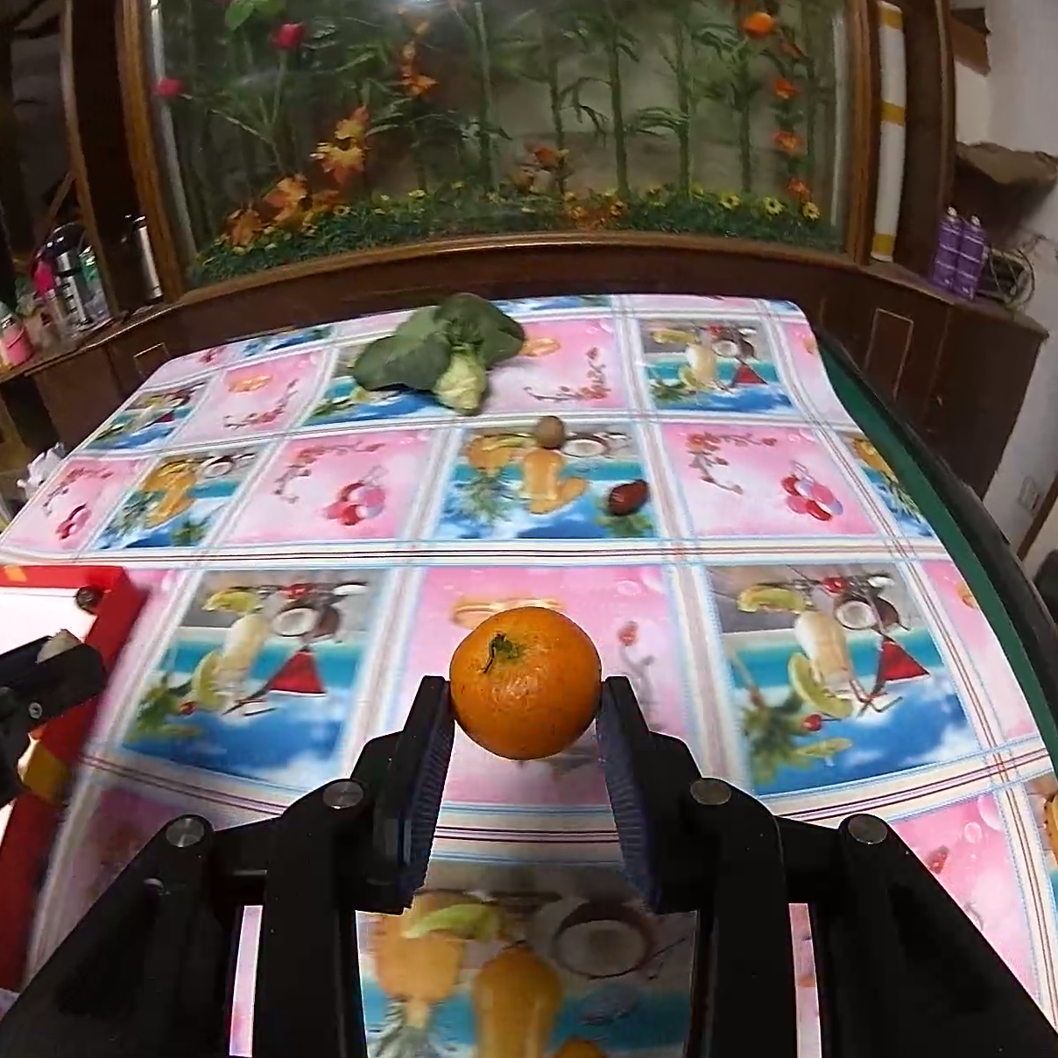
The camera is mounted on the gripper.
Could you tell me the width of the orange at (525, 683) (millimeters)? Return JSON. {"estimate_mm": 33}
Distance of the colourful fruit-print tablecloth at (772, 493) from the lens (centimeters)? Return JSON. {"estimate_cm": 31.6}
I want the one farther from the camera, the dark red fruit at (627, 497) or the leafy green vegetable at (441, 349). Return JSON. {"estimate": "leafy green vegetable"}
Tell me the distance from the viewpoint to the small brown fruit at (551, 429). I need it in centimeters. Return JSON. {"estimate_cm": 35.6}
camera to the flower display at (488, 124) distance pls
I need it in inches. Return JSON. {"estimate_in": 37.7}
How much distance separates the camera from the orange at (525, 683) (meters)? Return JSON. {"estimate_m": 0.108}
